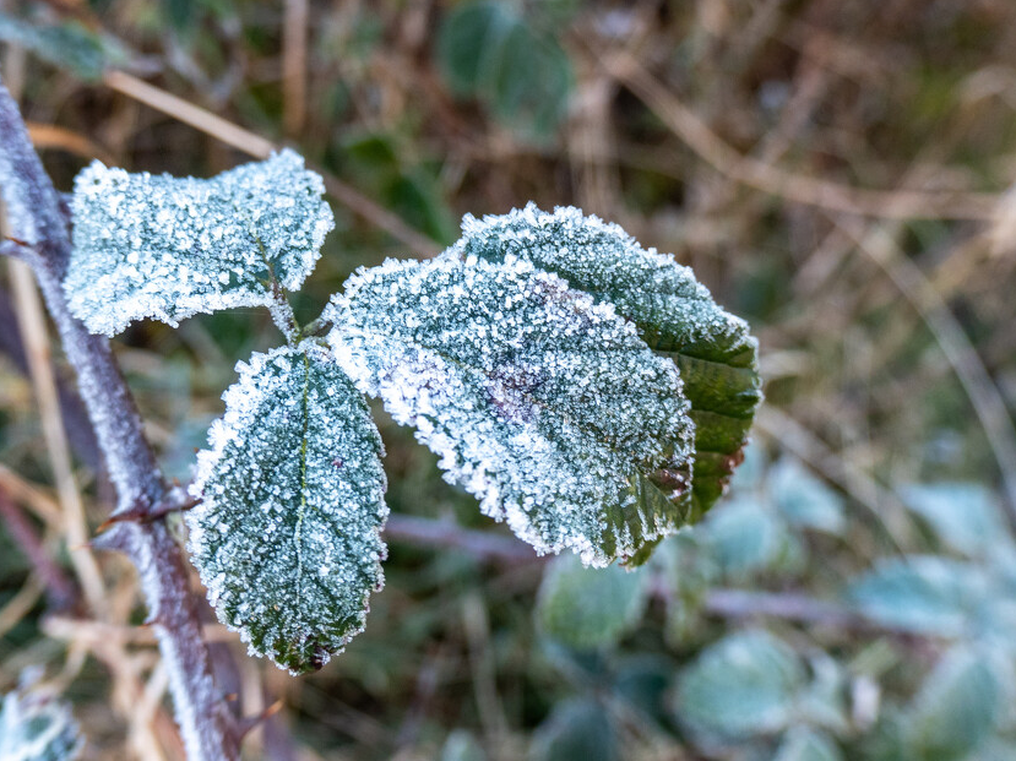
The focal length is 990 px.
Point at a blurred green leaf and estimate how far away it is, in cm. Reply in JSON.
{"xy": [506, 66], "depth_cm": 21.5}
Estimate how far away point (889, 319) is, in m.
0.28
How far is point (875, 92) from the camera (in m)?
0.30
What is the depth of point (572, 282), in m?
0.08
